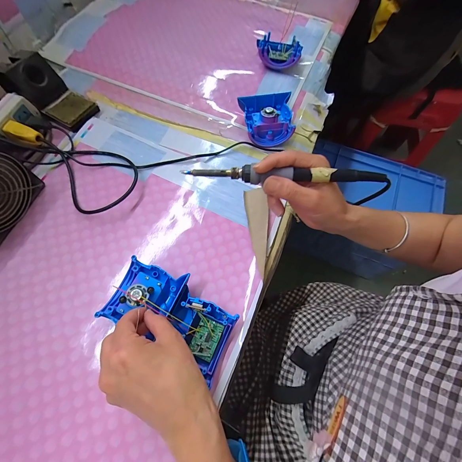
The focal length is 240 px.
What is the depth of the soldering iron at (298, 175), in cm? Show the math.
Opposite edges: (183, 171), (388, 180)
Real span across the view ≈ 21.9 cm
Span in pixels = √((388 - 183)² + (180 - 171)²) = 205 px
Distance from the camera = focal length × real span / span in pixels = 240 × 21.9 / 205 = 25.6 cm
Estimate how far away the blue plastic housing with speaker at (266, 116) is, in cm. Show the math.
Opposite edges: (237, 98), (290, 137)
Real span across the view ≈ 11.8 cm
Span in pixels = √((290 - 237)² + (137 - 98)²) = 66 px
Distance from the camera = focal length × real span / span in pixels = 240 × 11.8 / 66 = 42.9 cm
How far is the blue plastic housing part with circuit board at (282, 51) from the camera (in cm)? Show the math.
Opposite edges: (257, 47), (302, 47)
Real span across the view ≈ 9.1 cm
Span in pixels = 302 - 257 = 45 px
Distance from the camera = focal length × real span / span in pixels = 240 × 9.1 / 45 = 48.5 cm
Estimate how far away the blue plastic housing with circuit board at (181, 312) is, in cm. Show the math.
Opposite edges: (116, 287), (222, 353)
Real span across the view ≈ 15.3 cm
Span in pixels = √((222 - 116)² + (353 - 287)²) = 125 px
Distance from the camera = focal length × real span / span in pixels = 240 × 15.3 / 125 = 29.4 cm
